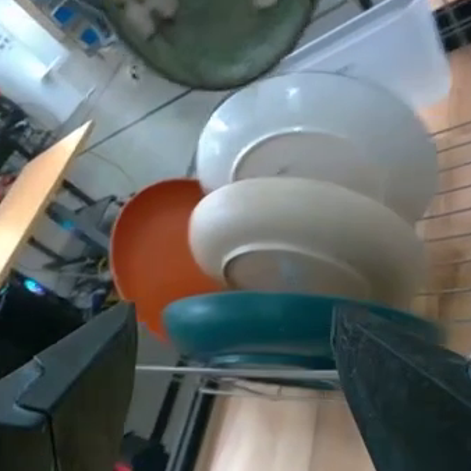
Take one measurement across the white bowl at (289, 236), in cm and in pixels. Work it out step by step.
True size ~ 17.2 cm
Edge pixels: (189, 224), (422, 250)
Size in the image = sqrt((422 - 189)**2 + (250 - 224)**2) = 234 px
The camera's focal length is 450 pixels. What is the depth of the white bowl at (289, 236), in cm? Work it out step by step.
Distance = focal length * true size / size in the image = 450 * 17.2 / 234 = 33.1 cm
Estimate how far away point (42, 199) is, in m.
1.825
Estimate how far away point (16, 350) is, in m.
2.223
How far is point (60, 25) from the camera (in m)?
4.514
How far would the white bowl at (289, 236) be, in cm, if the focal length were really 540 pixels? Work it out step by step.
Distance = focal length * true size / size in the image = 540 * 17.2 / 234 = 39.7 cm
